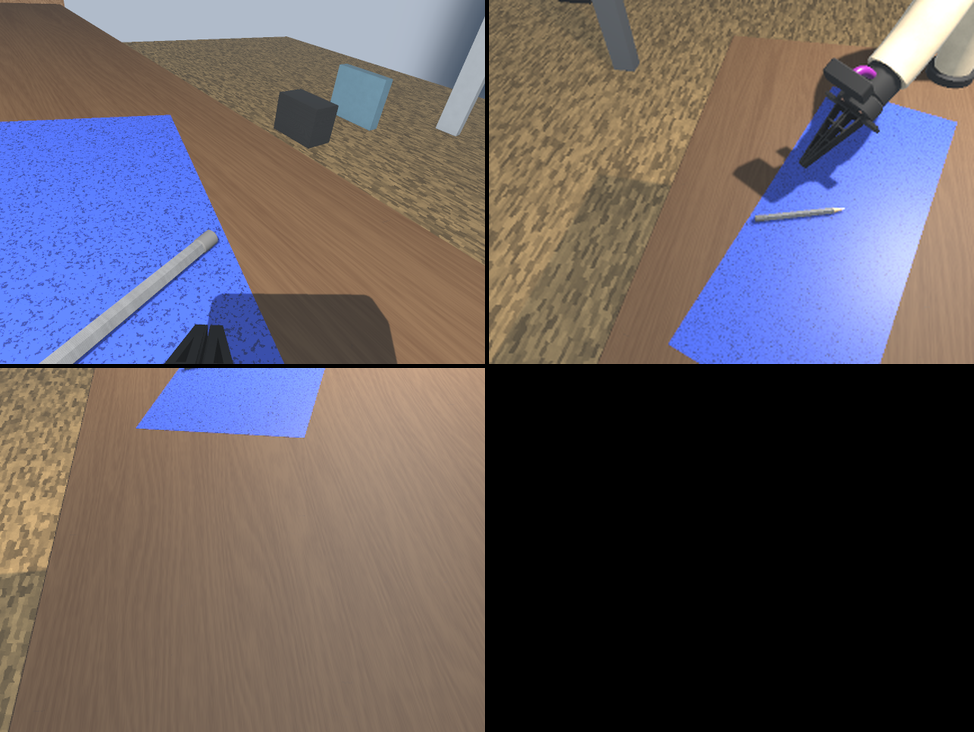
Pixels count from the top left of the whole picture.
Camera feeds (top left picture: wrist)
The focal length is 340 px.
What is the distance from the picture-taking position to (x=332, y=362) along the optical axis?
0.163m

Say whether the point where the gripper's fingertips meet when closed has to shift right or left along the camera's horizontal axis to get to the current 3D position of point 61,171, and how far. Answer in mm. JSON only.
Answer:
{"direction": "left", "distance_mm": 134}

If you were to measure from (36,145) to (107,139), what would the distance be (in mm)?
59

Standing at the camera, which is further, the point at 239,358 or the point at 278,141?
the point at 278,141

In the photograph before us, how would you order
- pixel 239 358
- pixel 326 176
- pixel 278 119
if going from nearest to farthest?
pixel 239 358, pixel 326 176, pixel 278 119

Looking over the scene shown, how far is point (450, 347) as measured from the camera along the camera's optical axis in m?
0.176

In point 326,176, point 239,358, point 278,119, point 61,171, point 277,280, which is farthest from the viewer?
point 278,119

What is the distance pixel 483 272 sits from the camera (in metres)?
0.225

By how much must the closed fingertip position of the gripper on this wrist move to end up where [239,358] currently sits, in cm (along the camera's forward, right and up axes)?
(4.6, 1.0, -2.7)

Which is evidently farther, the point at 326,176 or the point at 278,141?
the point at 278,141

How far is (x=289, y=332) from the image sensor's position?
17.4 cm

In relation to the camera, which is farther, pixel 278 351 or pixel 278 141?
pixel 278 141

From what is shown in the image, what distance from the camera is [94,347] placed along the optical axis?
15.7 centimetres

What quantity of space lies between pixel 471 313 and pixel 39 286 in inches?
9.48

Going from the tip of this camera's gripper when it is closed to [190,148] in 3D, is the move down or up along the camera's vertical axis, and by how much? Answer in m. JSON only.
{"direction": "up", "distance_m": 0.089}

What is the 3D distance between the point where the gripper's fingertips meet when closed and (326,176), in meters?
0.223

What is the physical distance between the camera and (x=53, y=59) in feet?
1.719

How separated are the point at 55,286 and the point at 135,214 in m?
0.070

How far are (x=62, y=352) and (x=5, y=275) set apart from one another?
70 mm

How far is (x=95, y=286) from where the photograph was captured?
0.185 meters

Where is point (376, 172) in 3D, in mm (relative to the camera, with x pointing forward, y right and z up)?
(2150, 851, 60)

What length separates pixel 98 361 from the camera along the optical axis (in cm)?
15.2

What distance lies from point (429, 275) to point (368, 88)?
2.667 meters

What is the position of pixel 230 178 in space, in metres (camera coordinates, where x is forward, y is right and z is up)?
(0.291, -0.011, 0.004)

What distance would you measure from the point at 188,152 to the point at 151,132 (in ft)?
0.180

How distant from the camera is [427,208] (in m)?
1.861

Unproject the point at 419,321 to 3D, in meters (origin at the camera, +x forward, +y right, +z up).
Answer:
(0.188, 0.098, -0.077)
